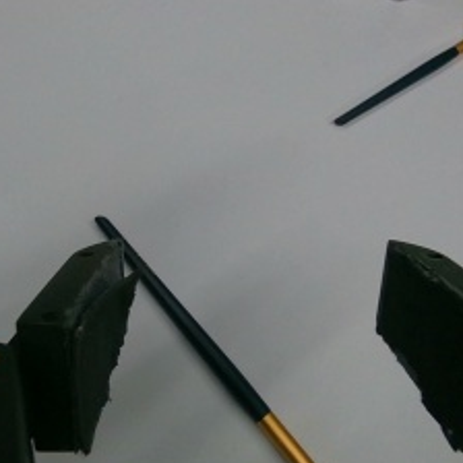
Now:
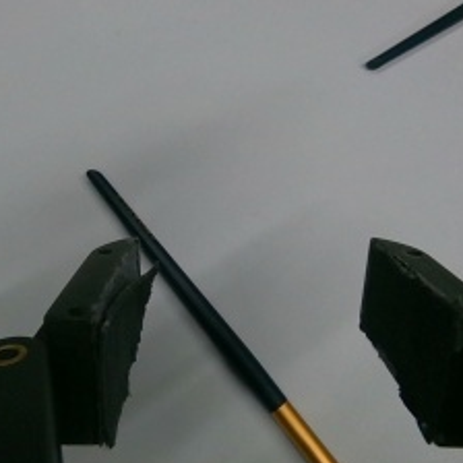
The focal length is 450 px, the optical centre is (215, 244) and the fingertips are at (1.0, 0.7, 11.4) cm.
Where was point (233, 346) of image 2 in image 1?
[220, 361]
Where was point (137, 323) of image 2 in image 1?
[120, 327]
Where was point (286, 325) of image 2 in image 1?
[270, 343]
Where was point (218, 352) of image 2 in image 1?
[207, 368]
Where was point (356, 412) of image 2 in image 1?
[336, 420]
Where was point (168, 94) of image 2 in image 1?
[164, 149]
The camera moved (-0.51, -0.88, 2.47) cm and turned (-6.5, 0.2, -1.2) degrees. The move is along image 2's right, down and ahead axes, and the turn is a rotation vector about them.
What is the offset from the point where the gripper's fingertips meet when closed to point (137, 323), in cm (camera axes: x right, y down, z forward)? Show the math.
Match in image 1: (120, 327)
Lens distortion: small
Without the rotation = (120, 327) rotated by (6.5, -0.2, 1.2) degrees = (119, 273)
Disparity in y = 273 − 323 = -50 px
Pixels from centre = 273 − 244 = 29 px
Depth = (focal length × move down − pixels from centre × move ahead) / disparity = (450 × (-0.88) − 29 × 2.47) / (-50) = (-396 − 71.63) / (-50) = -467.63 / (-50) = 9.4 cm
Right of the camera = (x − centre x) × depth / focal length = (137 − 215) × 9.4 / 450 = -1.6 cm
Down from the camera = (y − centre y) × depth / focal length = (323 − 244) × 9.4 / 450 = 1.7 cm
Offset = (right, down, depth) − fingertips = (-1.6, 1.7, 9.4) − (1.0, 0.7, 11.4) = (-2.6, 1.0, -2.0) cm
If I closed now, would that point be between the fingertips? maybe
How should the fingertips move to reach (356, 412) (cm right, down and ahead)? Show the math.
Match in image 1: (336, 420)
Lens distortion: small
Without the rotation = (336, 420) rotated by (6.5, -0.2, 1.2) degrees = (327, 366)
Disparity in y = 366 − 412 = -46 px
Pixels from centre = 366 − 244 = 122 px
Depth = (focal length × move down − pixels from centre × move ahead) / disparity = (450 × (-0.88) − 122 × 2.47) / (-46) = (-396 − 301.34) / (-46) = -697.34 / (-46) = 15.2 cm
Right of the camera = (x − centre x) × depth / focal length = (356 − 215) × 15.2 / 450 = 4.8 cm
Down from the camera = (y − centre y) × depth / focal length = (412 − 244) × 15.2 / 450 = 5.7 cm
Offset = (right, down, depth) − fingertips = (4.8, 5.7, 15.2) − (1.0, 0.7, 11.4) = (3.8, 5.0, 3.8) cm
If I closed now, would that point be between the fingertips? no
